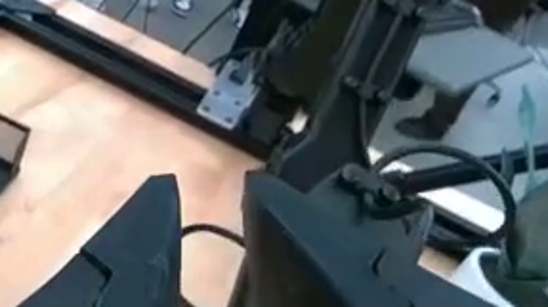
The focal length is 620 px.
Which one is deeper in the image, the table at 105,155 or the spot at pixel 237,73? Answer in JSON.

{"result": "spot at pixel 237,73"}

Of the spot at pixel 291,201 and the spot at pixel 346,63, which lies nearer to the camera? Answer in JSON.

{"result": "spot at pixel 291,201"}

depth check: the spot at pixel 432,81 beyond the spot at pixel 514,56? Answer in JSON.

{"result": false}

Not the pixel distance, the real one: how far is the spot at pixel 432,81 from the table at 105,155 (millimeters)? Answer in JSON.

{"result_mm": 663}

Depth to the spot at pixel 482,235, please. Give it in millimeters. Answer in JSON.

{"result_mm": 829}

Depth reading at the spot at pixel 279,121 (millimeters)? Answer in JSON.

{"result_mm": 766}

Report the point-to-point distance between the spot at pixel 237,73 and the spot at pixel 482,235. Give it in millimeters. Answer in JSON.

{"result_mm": 365}

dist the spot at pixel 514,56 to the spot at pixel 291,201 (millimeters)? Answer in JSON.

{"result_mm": 1479}

